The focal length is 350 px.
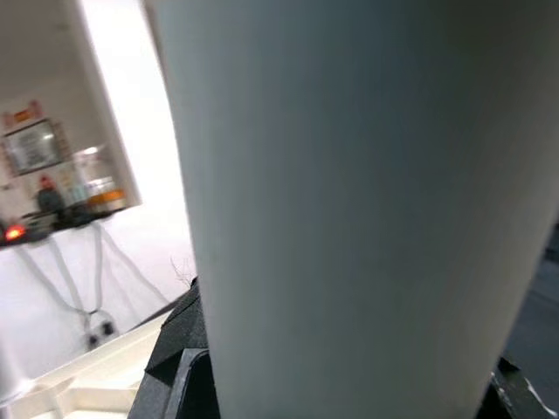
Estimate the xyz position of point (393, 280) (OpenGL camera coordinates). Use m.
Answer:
(0.016, -0.011, -0.050)

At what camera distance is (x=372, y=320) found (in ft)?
0.174

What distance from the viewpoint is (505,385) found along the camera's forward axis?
6.6 cm

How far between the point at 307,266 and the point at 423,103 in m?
0.026

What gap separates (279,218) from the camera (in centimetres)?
4.9

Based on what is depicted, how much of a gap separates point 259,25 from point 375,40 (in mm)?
14

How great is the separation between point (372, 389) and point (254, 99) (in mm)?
50

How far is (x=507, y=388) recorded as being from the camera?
2.56 inches

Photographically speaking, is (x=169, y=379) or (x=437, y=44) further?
(x=169, y=379)

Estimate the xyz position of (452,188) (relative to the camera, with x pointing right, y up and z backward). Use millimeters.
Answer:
(22, 2, -45)

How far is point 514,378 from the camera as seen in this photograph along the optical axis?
6.7 centimetres

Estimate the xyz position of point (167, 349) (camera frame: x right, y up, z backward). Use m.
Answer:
(-0.022, -0.028, -0.070)

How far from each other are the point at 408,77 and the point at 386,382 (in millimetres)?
47

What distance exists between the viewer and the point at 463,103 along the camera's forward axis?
42 mm

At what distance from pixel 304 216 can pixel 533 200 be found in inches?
1.26

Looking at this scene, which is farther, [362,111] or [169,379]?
[169,379]

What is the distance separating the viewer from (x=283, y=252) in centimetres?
5.1

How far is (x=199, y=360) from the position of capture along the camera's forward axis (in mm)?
67

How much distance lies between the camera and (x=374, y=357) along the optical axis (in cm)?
5.6

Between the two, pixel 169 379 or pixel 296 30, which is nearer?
pixel 296 30
